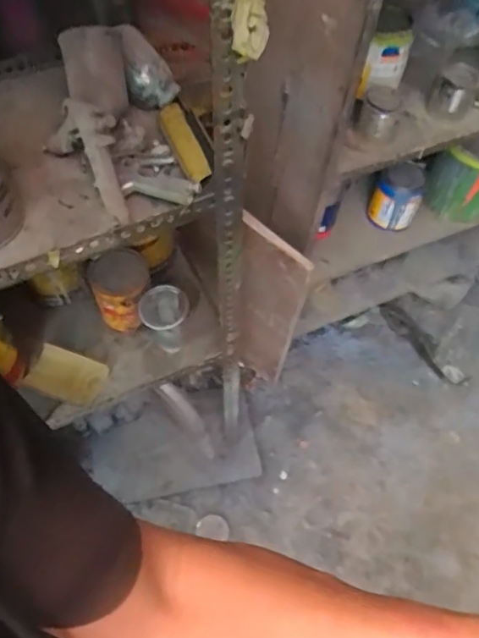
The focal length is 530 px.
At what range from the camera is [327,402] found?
1478 mm

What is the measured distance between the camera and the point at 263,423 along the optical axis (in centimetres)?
144.5

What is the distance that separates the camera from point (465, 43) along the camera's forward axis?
3.124ft

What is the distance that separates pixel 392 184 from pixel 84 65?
69.6 centimetres

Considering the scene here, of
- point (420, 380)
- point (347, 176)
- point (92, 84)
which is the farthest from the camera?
point (420, 380)

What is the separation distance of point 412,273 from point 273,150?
1.991ft

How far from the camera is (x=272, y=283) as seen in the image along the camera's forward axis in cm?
105.4

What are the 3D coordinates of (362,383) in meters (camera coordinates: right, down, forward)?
(0.342, 0.179, 1.498)

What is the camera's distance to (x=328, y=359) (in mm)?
1528

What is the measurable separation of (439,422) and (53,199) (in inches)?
46.80

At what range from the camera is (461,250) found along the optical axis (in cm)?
139.9

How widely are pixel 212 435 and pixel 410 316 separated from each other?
0.69 m

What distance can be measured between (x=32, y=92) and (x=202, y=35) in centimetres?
32.0

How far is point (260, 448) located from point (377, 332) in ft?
1.59

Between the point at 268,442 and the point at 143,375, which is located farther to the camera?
the point at 268,442

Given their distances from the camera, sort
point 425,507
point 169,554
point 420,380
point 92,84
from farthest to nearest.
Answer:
1. point 420,380
2. point 425,507
3. point 92,84
4. point 169,554

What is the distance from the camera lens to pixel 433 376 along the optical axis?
151.2 centimetres

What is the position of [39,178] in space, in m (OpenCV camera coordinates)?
(-0.262, -0.185, 0.685)

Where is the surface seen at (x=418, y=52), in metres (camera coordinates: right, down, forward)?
(0.310, -0.463, 0.916)

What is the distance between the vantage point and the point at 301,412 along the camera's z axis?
145.8cm

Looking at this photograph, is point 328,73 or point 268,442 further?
point 268,442

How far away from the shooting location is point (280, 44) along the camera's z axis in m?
0.84

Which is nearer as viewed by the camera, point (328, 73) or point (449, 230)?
point (328, 73)
